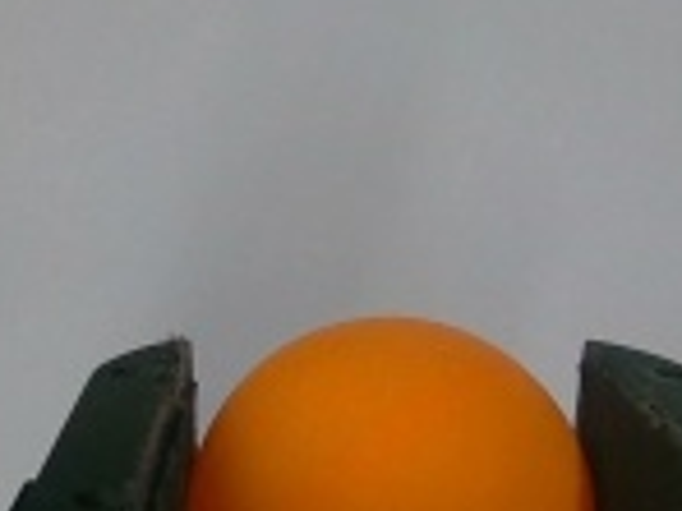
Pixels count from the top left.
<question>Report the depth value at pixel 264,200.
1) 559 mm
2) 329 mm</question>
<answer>2)</answer>
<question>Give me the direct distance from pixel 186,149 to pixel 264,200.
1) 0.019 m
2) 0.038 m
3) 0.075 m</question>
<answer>2)</answer>
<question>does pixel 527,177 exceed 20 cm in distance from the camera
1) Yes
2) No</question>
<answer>1)</answer>
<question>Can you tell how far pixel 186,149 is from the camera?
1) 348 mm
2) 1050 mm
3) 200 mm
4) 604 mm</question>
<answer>1)</answer>
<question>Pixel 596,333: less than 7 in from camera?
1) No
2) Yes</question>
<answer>1)</answer>
